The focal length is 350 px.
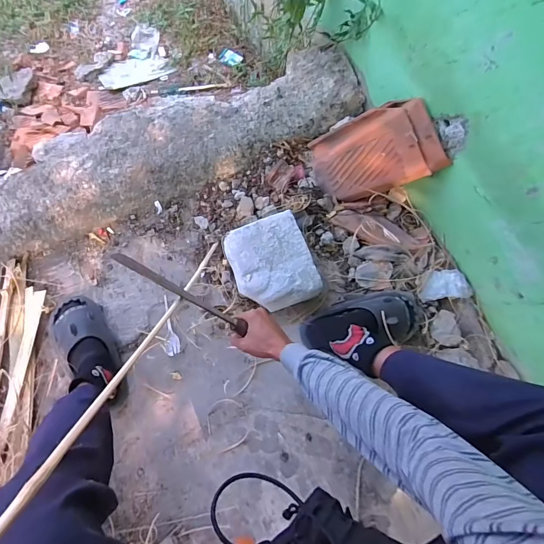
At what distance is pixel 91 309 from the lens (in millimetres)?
861

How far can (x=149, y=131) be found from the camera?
0.97 metres

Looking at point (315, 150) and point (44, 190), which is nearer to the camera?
point (44, 190)

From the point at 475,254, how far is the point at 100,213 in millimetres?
981

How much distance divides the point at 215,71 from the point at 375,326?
52.25 inches

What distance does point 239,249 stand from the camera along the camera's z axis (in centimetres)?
89.7

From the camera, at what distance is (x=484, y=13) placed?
26.78 inches

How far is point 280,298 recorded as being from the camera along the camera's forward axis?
904mm

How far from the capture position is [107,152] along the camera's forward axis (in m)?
0.93

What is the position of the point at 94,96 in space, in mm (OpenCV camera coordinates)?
(-849, -841, 1499)

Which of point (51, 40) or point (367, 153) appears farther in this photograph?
point (51, 40)

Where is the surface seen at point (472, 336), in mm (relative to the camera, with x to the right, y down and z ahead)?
(482, 148, 979)

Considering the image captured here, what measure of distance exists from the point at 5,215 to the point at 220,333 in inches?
25.80

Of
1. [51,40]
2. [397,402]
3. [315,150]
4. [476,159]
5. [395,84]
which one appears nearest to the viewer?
[397,402]

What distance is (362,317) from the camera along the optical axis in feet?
2.95

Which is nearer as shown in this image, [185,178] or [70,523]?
[70,523]

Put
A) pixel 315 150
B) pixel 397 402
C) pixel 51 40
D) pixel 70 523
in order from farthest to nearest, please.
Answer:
pixel 51 40 → pixel 315 150 → pixel 397 402 → pixel 70 523

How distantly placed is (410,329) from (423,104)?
1.826 ft

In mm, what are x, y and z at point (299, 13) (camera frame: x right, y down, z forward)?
(78, -759, 968)

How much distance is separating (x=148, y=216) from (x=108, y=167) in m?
0.18

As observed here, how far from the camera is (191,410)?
889 millimetres

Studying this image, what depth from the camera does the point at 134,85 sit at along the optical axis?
154.6cm

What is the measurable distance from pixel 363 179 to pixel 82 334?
2.710 ft
